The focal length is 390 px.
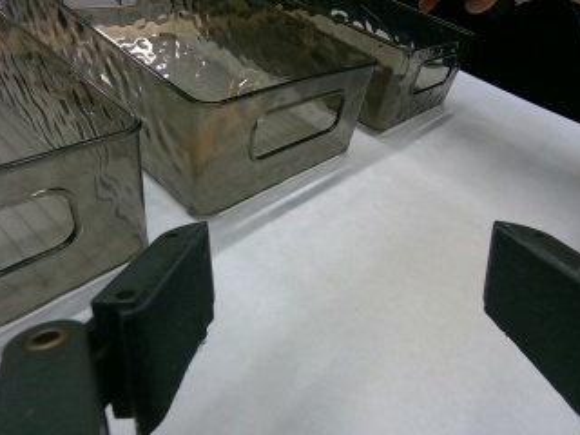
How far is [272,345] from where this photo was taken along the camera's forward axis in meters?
0.186

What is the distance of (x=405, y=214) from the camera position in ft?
0.908

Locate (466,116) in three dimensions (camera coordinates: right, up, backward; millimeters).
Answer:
(197, 112, -424)

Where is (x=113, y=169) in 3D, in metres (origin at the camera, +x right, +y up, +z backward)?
(-0.072, 0.020, -0.166)

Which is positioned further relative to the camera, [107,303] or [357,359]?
[357,359]

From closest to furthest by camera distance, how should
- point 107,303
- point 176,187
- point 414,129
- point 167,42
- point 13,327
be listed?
point 107,303 < point 13,327 < point 176,187 < point 414,129 < point 167,42

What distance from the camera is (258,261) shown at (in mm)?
223

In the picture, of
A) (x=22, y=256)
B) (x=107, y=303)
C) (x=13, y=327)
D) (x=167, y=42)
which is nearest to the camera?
(x=107, y=303)

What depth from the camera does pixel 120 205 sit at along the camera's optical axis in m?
0.181

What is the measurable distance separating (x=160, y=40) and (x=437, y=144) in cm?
30.4

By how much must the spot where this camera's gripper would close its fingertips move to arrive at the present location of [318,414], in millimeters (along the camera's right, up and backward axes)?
(-6, -76, -54)

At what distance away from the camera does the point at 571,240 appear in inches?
11.37

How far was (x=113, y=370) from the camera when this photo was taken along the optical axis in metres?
0.068

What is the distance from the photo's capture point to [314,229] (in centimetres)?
24.9

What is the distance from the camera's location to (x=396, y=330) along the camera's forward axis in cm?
20.3

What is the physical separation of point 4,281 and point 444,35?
42.9 cm

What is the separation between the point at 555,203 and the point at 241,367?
0.993 feet

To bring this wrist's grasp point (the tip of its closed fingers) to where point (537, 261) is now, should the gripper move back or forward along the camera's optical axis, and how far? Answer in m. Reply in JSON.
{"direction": "back", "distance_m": 0.034}

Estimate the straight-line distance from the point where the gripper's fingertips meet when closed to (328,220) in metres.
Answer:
0.147

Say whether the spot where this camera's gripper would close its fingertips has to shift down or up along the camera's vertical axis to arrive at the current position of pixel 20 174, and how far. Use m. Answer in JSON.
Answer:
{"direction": "up", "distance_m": 0.022}

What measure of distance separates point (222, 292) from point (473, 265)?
162 millimetres

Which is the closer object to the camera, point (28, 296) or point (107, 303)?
point (107, 303)

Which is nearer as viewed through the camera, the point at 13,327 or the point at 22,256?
the point at 13,327

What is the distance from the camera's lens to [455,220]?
28.3cm

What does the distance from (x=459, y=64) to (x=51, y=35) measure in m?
0.362

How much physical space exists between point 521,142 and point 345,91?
0.251m

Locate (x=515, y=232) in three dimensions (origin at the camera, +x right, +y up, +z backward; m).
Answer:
(0.053, -0.004, -0.088)
